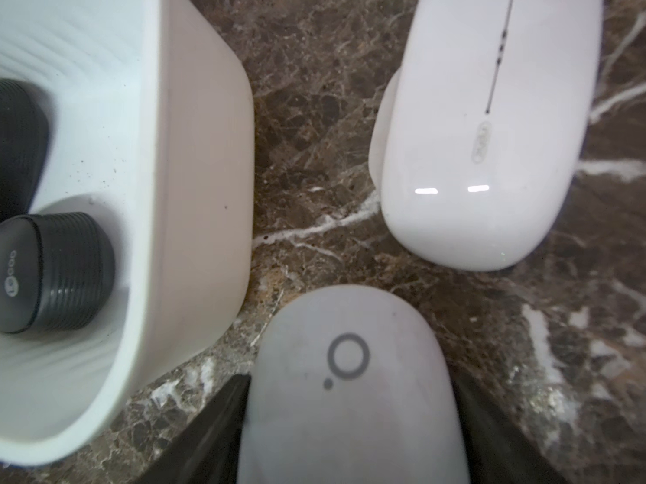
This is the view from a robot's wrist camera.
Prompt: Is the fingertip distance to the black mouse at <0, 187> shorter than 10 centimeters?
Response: No.

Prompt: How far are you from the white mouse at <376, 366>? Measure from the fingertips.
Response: 2.8 centimeters.

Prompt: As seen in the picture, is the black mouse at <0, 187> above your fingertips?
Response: Yes.

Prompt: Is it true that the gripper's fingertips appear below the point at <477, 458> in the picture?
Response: No.

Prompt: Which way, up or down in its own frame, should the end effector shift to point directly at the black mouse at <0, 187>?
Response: Up.

